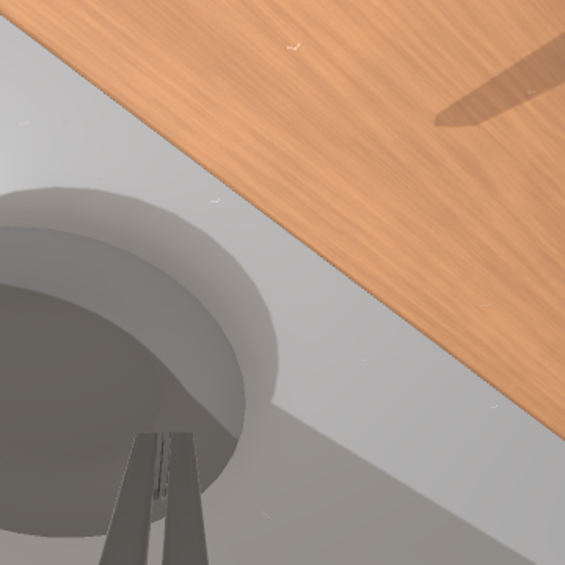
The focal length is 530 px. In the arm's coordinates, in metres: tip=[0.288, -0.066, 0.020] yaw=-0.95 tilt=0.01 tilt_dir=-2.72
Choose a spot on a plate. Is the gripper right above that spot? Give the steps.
Plate: pixel (33, 375)
Going straight down, the gripper lands at: (176, 292)
Gap right in the picture ≈ -0.063 m
Gap up in the picture ≈ -0.047 m
Picture right, in the arm's axes = (cos(yaw), sin(yaw)) = (cos(-0.95), sin(-0.95)) = (0.582, -0.813)
Picture up, in the arm's axes = (-sin(yaw), cos(yaw)) = (0.813, 0.582)
Move = gap right × picture right + gap up × picture up = -0.063 × (0.582, -0.813) + (-0.047) × (0.813, 0.582) = (-0.075, 0.024) m
New position = tip + move = (0.288, -0.066) + (-0.075, 0.024) = (0.213, -0.042) m
Distance to move = √((-0.075)² + 0.024²) = 0.079 m
Lined up (within 0.02 m)? 0.079 ≥ 0.02, so no
